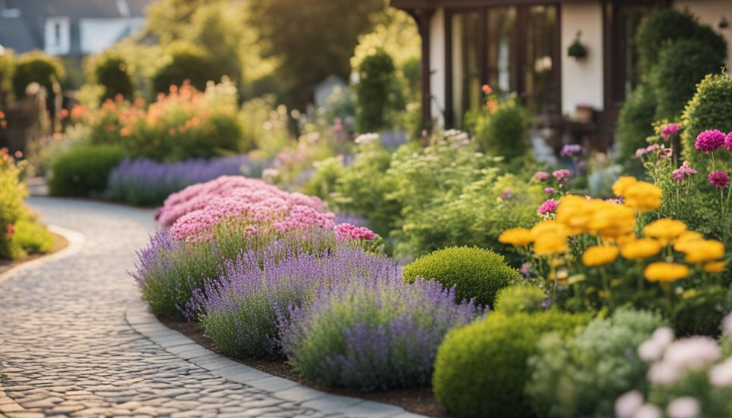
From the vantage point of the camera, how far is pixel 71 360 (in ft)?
25.3

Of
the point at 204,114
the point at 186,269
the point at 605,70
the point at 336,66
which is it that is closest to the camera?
the point at 186,269

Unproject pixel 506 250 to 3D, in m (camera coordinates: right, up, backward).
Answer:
(1.26, -0.37, -10.10)

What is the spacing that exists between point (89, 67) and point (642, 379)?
37581 mm

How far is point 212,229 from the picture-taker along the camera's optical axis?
9535mm

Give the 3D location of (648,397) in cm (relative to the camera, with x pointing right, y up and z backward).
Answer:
(132, -88, -527)

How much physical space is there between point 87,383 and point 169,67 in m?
23.5

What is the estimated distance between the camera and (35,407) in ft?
21.1

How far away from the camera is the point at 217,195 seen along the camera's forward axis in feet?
37.6

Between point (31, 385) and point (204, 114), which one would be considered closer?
point (31, 385)

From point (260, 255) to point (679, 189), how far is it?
3273 millimetres

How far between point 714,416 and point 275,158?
15.9m

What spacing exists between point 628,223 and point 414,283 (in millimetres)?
2110

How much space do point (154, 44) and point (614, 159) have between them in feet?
140

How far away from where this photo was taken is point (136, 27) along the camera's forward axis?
5962 centimetres

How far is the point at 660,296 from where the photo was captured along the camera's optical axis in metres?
6.19

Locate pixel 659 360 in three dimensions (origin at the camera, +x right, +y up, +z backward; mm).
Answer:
(1359, -704, -5214)

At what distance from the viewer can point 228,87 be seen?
24063mm

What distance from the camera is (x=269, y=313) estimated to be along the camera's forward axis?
25.0 ft

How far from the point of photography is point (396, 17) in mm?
37618

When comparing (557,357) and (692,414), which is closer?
(692,414)

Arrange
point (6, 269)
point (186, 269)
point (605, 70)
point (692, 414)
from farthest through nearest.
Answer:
point (605, 70) → point (6, 269) → point (186, 269) → point (692, 414)

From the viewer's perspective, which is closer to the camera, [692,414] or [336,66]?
[692,414]
